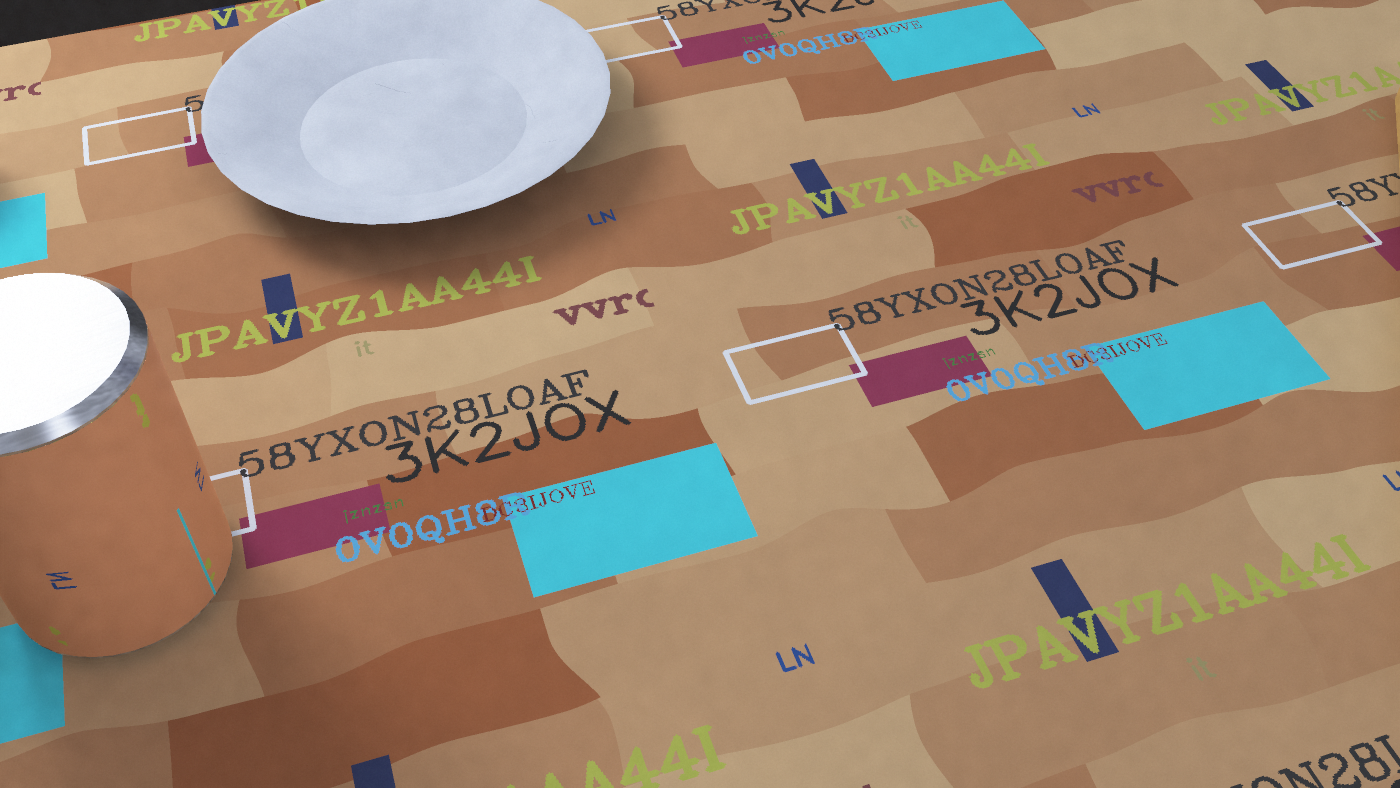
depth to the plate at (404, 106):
67.5 centimeters
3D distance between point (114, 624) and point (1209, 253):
44.5 centimeters
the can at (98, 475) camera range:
41.9 centimeters
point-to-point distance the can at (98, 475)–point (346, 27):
34.6 centimeters
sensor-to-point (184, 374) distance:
56.5 centimeters
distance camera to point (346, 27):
70.1 centimeters
